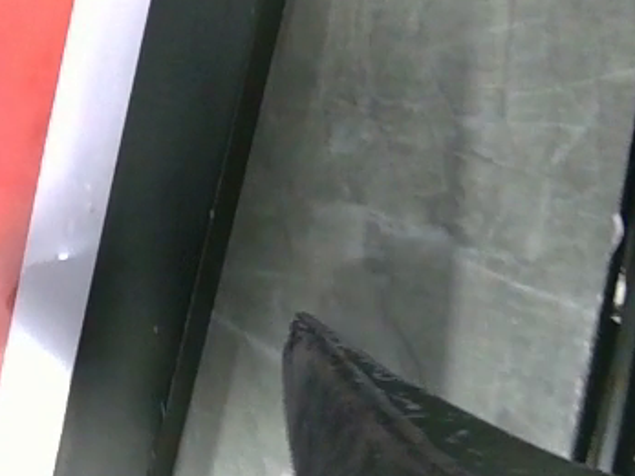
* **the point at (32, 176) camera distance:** 15.4 centimetres
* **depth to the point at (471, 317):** 15.7 centimetres
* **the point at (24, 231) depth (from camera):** 15.5 centimetres
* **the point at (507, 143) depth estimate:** 15.3 centimetres
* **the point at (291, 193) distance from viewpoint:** 15.8 centimetres
